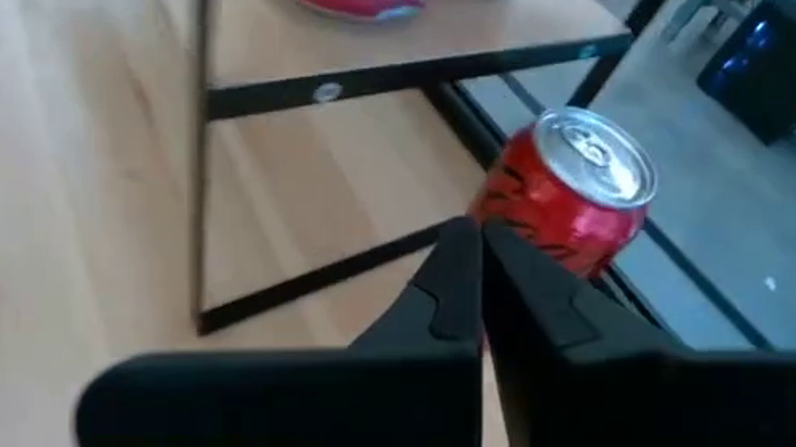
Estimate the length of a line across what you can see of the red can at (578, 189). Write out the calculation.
Physical size ≈ 6.2 cm
Endpoints: (503, 147), (641, 225)
Size in the image = √((641 − 503)² + (225 − 147)²) = 159 px
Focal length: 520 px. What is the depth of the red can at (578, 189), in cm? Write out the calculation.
Distance from the camera = focal length × physical size / size in the image = 520 × 6.2 / 159 = 20.3 cm
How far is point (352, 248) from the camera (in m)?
0.288
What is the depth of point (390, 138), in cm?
35.6
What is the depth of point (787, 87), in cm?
230.2
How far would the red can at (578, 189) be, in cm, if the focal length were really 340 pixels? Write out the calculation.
Distance from the camera = focal length × physical size / size in the image = 340 × 6.2 / 159 = 13.3 cm
